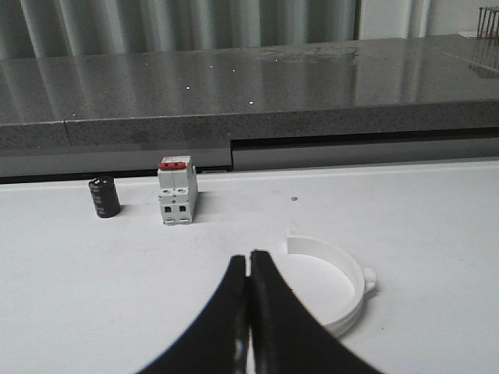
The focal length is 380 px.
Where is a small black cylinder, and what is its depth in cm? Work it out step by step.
Position in the image: (104, 197)
Edge pixels: (99, 176), (110, 217)
Apparent span = sqrt((110 - 99)^2 + (217 - 176)^2) = 42 px
True span: about 5.4 cm
Depth = focal length * true span / apparent span = 380 * 5.4 / 42 = 48.9 cm
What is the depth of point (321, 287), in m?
0.36
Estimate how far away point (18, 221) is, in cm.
50.3
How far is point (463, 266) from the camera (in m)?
0.38
